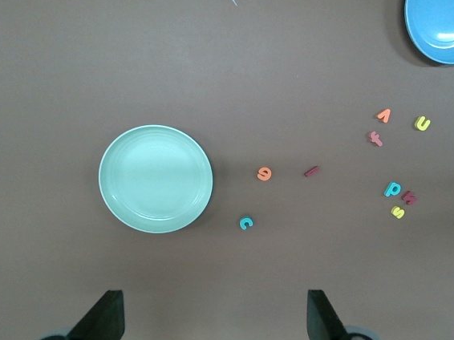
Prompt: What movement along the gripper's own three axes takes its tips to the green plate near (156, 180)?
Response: Left 13.7cm, then up 2.5cm, then forward 41.0cm

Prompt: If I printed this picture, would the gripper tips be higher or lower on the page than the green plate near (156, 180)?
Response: Lower

